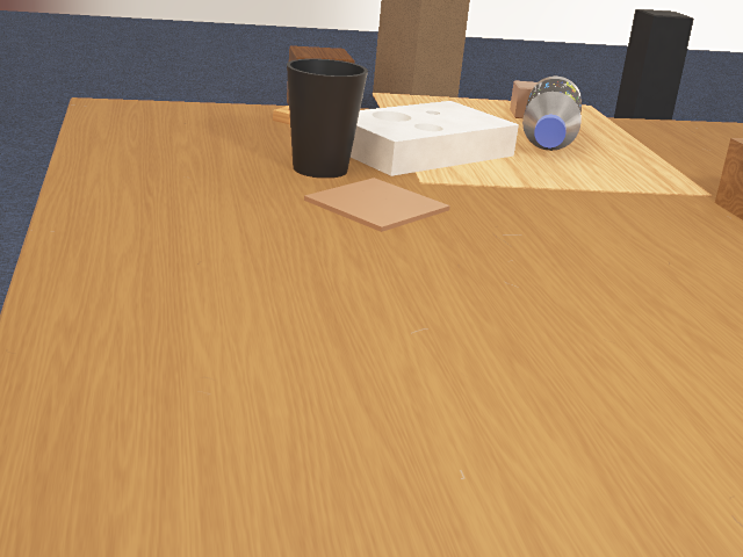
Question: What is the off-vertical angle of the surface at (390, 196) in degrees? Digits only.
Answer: 90

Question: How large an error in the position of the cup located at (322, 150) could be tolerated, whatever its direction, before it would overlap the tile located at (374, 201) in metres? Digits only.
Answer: 0.026

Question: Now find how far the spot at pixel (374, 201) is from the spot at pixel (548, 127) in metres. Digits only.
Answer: 0.240

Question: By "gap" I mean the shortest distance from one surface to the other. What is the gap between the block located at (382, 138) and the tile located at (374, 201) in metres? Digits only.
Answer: 0.024

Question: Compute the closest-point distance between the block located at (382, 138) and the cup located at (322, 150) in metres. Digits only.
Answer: 0.018

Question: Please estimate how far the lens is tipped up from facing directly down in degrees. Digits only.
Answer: 66

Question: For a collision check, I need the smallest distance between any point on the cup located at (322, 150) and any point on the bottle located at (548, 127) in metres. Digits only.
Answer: 0.192

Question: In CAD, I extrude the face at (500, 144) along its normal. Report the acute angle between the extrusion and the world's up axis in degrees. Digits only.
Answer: 90

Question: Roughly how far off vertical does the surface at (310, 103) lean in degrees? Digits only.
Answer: 7

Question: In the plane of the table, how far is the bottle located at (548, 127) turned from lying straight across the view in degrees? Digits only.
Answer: 78

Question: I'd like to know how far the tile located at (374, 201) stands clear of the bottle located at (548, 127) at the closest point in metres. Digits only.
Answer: 0.188

